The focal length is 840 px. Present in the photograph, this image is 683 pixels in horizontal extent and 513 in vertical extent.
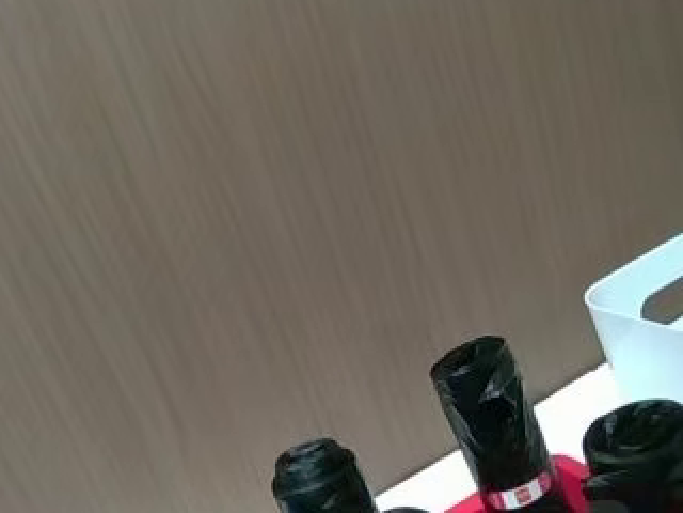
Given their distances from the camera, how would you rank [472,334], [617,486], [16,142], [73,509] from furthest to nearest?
[472,334]
[73,509]
[16,142]
[617,486]

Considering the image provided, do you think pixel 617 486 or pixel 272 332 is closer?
pixel 617 486

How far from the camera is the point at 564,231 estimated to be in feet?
2.169

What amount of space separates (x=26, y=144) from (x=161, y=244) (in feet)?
0.324

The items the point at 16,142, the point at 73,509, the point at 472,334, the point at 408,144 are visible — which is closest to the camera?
the point at 16,142

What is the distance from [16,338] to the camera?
1.668 feet

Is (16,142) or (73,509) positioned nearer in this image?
(16,142)

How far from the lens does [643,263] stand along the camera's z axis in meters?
0.580

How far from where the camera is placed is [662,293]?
27.53 inches

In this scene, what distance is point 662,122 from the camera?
0.681m

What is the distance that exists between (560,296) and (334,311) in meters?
0.197

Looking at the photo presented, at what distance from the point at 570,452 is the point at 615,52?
0.310m

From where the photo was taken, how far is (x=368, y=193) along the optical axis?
0.589 meters

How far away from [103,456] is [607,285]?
35.1 cm

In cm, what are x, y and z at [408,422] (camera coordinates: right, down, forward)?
(5.1, 12.4, 63.0)

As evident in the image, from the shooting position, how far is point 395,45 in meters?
0.581

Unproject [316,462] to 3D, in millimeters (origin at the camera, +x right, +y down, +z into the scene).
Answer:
(-11, 94, 384)

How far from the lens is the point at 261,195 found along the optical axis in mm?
559

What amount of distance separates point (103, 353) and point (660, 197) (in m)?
0.459

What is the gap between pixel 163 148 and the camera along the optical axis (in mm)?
529

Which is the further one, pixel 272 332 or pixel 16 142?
pixel 272 332

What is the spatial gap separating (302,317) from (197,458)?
117mm

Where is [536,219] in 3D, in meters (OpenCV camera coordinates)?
(0.152, -0.029, 0.648)
